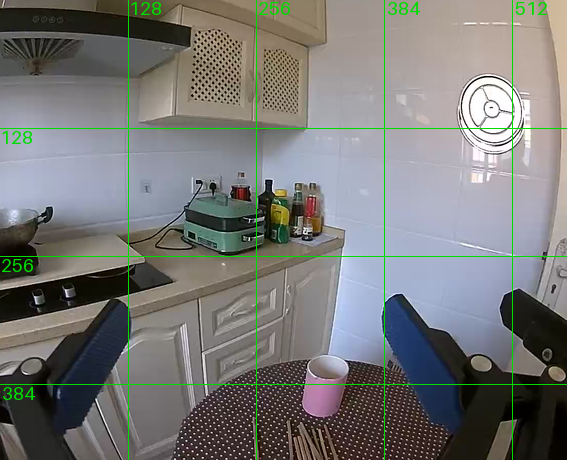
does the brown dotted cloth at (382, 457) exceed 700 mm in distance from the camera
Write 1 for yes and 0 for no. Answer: 0
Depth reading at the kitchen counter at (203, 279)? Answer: 991 mm
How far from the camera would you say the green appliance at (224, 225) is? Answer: 1173 mm
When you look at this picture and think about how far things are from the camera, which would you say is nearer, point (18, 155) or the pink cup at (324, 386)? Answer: The pink cup at (324, 386)
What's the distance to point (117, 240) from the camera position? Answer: 1040 mm
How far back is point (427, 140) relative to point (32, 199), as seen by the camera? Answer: 228 mm
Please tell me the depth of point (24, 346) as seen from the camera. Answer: 544 mm
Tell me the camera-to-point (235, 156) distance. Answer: 1636 mm
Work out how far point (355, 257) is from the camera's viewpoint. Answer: 1480 mm
